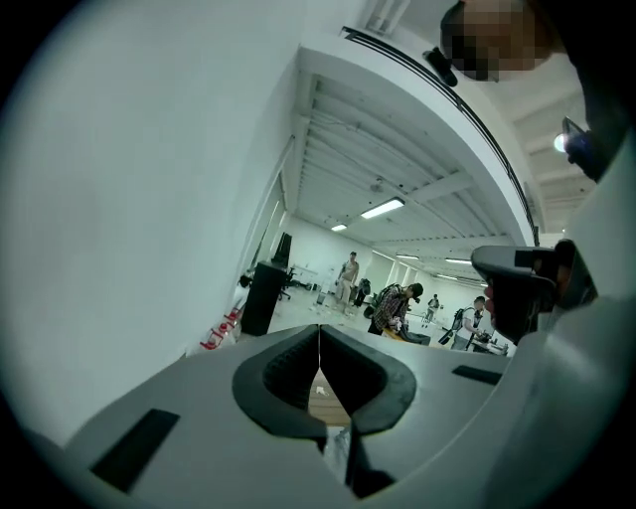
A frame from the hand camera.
### Pixel [276, 245]: less than 10 m from camera?
yep

### Q: distance between pixel [321, 156] and pixel [276, 245], in m?
3.18

### Tell me: pixel [361, 244] or pixel [389, 183], which is nearer the camera?
pixel [389, 183]

